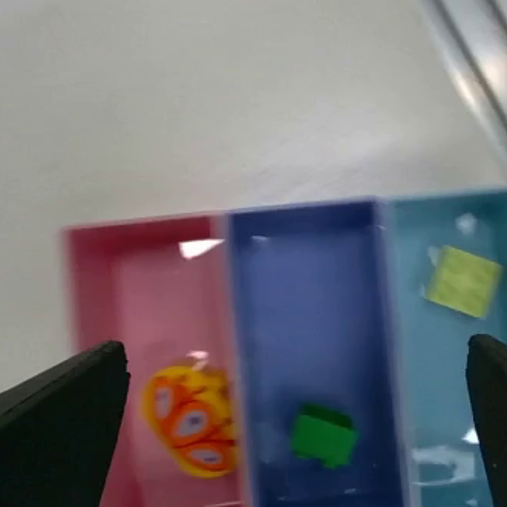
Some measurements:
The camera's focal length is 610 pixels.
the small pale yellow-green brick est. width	33 millimeters.
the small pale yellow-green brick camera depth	326 millimeters.
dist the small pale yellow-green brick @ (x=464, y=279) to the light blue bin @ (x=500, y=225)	37 millimeters.
